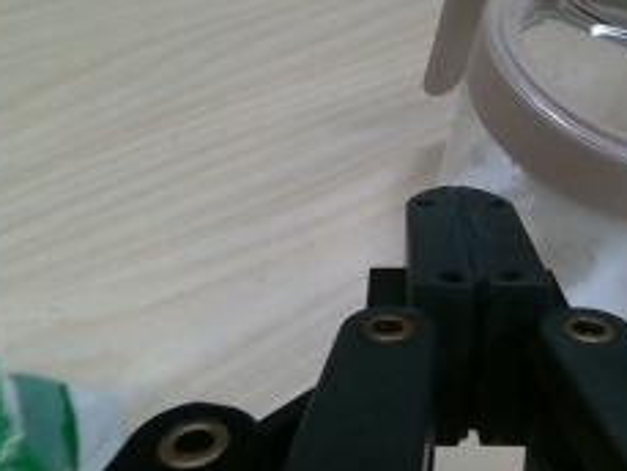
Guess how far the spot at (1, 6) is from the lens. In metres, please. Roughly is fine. About 0.28 m from the camera.
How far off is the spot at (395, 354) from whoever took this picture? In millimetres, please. It's 70 mm away.
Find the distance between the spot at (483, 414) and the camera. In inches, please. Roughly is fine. Looks like 3 in.
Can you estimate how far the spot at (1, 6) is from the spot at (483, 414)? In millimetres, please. roughly 278 mm
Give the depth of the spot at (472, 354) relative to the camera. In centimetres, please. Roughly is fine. I'd say 8 cm.
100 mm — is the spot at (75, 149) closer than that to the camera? No.
